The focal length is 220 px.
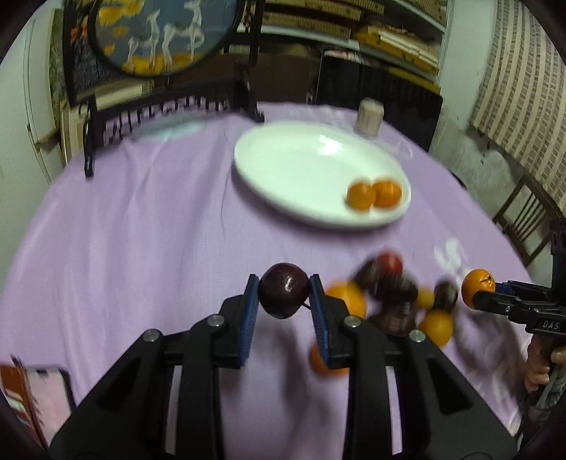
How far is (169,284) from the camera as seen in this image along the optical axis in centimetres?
16.7

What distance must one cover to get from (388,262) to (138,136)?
50.1 cm

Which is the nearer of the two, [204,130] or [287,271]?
[287,271]

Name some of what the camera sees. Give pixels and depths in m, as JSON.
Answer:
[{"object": "purple tablecloth", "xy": [142, 230], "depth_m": 0.200}, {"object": "dark plum", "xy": [284, 295], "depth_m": 0.109}, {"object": "white plate", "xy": [283, 166], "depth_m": 0.311}]

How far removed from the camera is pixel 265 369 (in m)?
0.132

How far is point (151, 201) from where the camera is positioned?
233 millimetres

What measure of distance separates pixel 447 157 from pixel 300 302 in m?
1.755

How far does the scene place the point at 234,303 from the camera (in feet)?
0.318

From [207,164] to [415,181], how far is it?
0.372 m

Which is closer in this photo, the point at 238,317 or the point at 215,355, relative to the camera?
the point at 215,355

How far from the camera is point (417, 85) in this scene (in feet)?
3.170

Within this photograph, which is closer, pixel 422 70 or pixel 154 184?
pixel 154 184

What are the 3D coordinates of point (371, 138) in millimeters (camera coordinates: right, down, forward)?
(223, -216, 486)

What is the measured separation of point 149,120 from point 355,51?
4.050 ft

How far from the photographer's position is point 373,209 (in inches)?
10.43

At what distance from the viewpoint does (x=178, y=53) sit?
28.0 centimetres

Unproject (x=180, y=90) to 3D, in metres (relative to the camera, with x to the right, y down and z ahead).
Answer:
(-0.206, -0.270, 0.340)

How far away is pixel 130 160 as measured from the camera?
0.960ft
